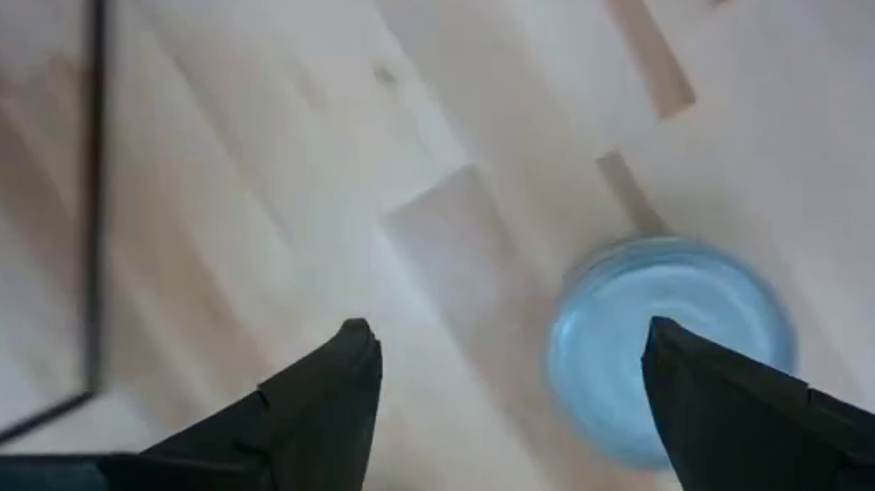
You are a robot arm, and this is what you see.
* **forward gap from the fingertips along the approach axis to the blue lid at (657,277):** 6.9 cm
* **lateral move to align with the blue lid at (657,277):** right 5.5 cm
